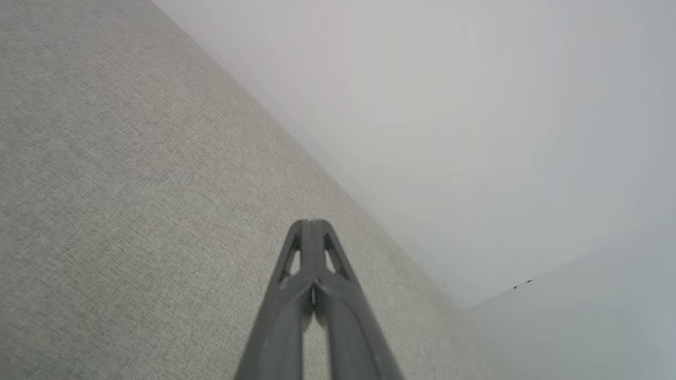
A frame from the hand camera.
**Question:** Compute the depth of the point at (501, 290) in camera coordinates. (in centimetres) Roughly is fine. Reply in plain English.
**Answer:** The camera is separated from the point at (501, 290) by 88 centimetres.

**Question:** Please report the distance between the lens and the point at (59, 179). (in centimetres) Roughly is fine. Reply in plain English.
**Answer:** The point at (59, 179) sits 18 centimetres from the camera.

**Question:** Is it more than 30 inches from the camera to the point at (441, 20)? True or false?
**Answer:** False

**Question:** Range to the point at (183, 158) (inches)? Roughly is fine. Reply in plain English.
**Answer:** The point at (183, 158) appears at a camera distance of 10 inches.

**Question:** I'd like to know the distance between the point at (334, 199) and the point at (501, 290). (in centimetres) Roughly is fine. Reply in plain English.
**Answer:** The distance separating the point at (334, 199) and the point at (501, 290) is roughly 66 centimetres.

